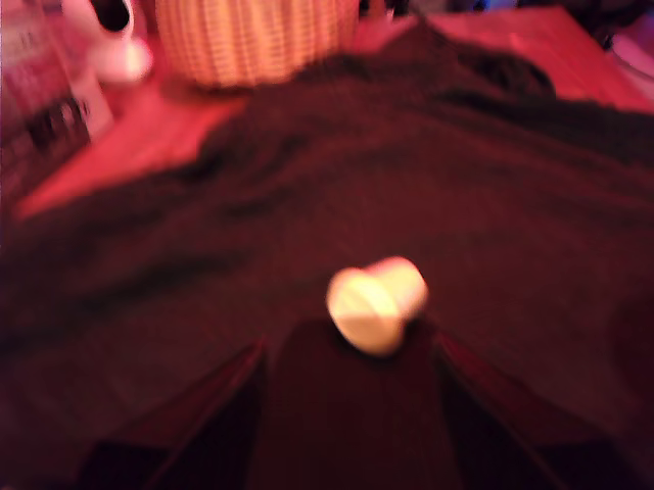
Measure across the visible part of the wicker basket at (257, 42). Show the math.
True size ≈ 20.1 cm
Opposite edges: (162, 43), (349, 43)
Size in the image = 349 − 162 = 187 px
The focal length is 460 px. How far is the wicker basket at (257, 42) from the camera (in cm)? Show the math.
Distance from the camera = focal length × true size ÷ size in the image = 460 × 20.1 ÷ 187 = 49.4 cm
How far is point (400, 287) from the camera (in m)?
0.214
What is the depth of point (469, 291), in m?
0.239
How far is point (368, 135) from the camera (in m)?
0.316
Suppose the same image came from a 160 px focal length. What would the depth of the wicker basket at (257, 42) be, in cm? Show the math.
Distance from the camera = focal length × true size ÷ size in the image = 160 × 20.1 ÷ 187 = 17.2 cm
